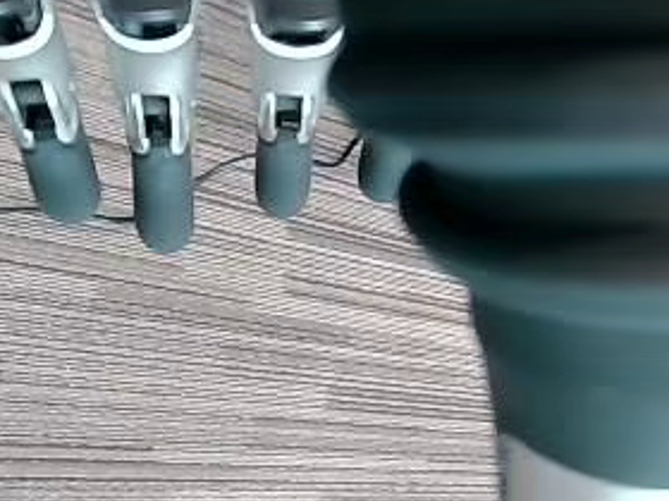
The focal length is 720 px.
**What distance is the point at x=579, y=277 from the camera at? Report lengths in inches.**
2.8 inches

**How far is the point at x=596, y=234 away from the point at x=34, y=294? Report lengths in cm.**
59.6 centimeters

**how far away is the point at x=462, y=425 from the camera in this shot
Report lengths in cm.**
87.0 centimeters

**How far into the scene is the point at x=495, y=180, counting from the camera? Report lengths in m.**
0.071 meters

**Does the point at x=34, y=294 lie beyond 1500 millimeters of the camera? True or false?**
false

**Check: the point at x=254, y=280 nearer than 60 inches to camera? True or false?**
true

